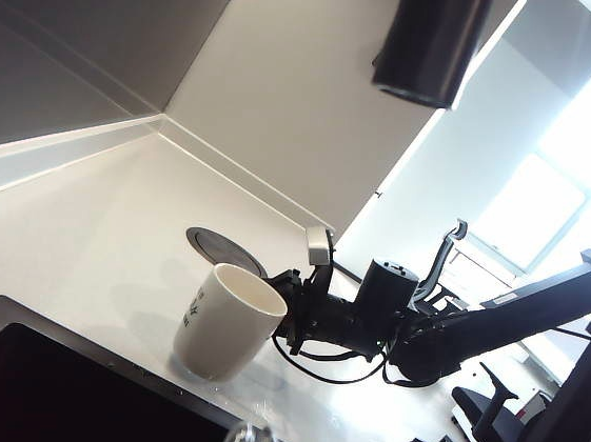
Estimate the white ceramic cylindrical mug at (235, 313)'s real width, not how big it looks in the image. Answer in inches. 3.3
